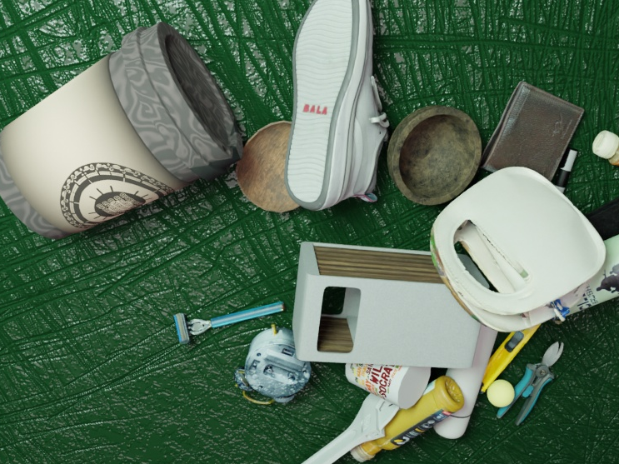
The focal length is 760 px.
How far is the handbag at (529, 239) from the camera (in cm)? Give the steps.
Edge pixels: (450, 202), (556, 314)
Actual span ≈ 19.0 cm
Span in pixels = √((556 − 450)² + (314 − 202)²) = 154 px
Depth = focal length × actual span / span in pixels = 760 × 19.0 / 154 = 93.8 cm
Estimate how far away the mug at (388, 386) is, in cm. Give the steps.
Edge pixels: (345, 374), (429, 378)
Actual span ≈ 11.6 cm
Span in pixels = √((429 − 345)² + (378 − 374)²) = 84 px
Depth = focal length × actual span / span in pixels = 760 × 11.6 / 84 = 105.0 cm
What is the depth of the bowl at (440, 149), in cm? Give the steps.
Edge pixels: (434, 105), (434, 205)
Actual span ≈ 12.3 cm
Span in pixels = 205 − 105 = 100 px
Depth = focal length × actual span / span in pixels = 760 × 12.3 / 100 = 93.5 cm
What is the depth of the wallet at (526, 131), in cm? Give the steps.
Edge pixels: (532, 85), (492, 172)
Actual span ≈ 12.3 cm
Span in pixels = √((532 − 492)² + (172 − 85)²) = 96 px
Depth = focal length × actual span / span in pixels = 760 × 12.3 / 96 = 97.4 cm
